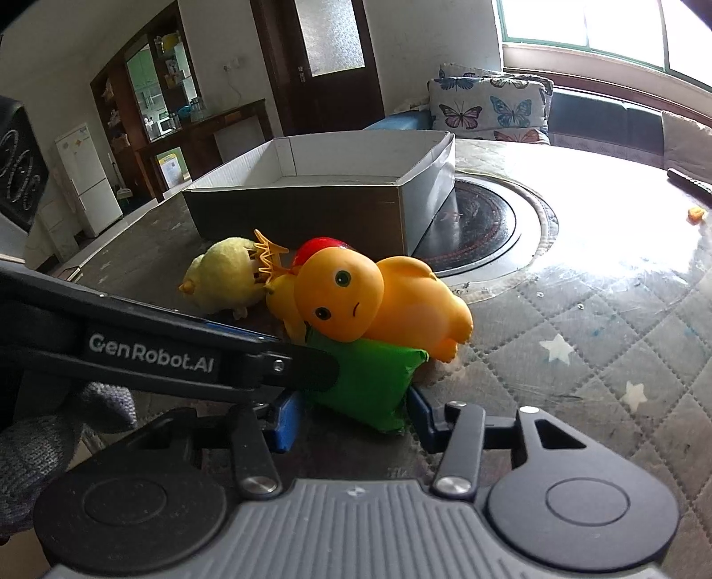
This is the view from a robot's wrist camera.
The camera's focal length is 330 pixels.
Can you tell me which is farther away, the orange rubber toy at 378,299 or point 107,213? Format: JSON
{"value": "point 107,213"}

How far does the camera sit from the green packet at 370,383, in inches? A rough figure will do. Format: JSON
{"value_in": 6}

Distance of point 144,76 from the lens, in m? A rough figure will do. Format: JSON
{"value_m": 2.70}

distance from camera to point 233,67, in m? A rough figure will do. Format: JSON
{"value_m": 2.02}

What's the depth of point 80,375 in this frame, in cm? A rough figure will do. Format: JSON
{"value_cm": 6}

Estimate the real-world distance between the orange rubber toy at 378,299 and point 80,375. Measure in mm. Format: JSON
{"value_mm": 117}

